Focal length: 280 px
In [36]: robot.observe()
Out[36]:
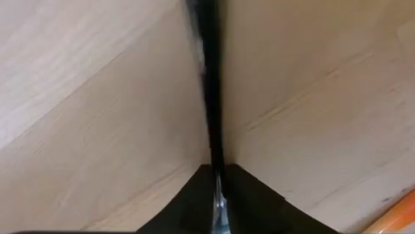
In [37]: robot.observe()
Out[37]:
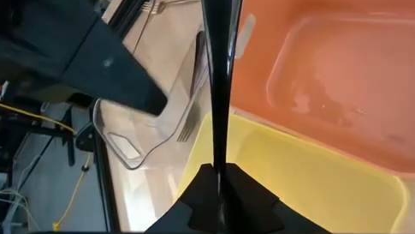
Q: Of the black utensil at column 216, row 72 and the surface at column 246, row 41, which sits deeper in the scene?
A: The surface at column 246, row 41.
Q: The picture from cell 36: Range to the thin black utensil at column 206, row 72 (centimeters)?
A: Approximately 9.2 cm.
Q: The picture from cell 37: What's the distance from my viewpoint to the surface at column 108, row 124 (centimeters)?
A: Approximately 58.4 cm.
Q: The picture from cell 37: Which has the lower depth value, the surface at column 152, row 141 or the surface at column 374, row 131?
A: The surface at column 374, row 131.
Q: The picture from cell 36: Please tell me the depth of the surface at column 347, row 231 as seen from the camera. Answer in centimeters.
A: Approximately 11.9 cm.
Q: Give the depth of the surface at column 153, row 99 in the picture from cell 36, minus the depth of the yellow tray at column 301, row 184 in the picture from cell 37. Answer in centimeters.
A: -17.9 cm.
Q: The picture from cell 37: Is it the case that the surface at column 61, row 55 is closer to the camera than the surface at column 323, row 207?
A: Yes.
